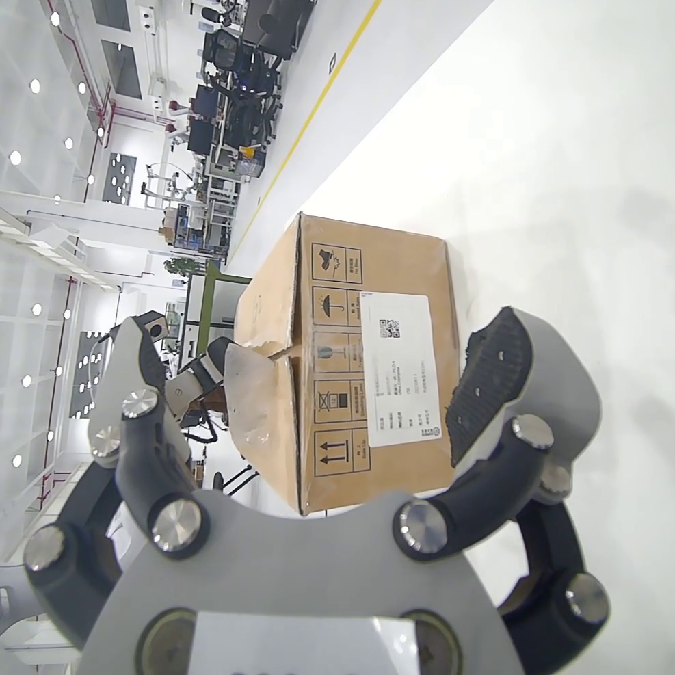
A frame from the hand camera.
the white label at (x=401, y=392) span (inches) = 5.2
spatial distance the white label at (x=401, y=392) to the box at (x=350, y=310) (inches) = 3.4
